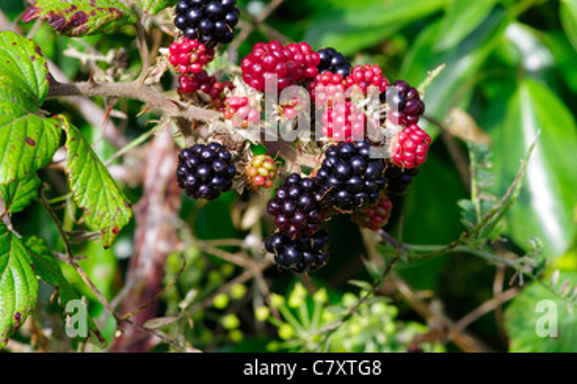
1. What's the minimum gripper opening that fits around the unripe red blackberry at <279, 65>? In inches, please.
Roughly 0.5 inches
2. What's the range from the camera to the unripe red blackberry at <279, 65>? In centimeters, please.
Roughly 26.0 centimeters
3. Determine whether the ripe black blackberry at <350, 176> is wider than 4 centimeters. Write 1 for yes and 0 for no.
0
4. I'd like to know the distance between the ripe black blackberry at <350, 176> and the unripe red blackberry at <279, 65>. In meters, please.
Roughly 0.035 meters
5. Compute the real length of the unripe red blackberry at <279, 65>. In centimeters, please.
Roughly 2.1 centimeters
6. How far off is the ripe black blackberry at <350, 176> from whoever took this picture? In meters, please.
Roughly 0.251 meters
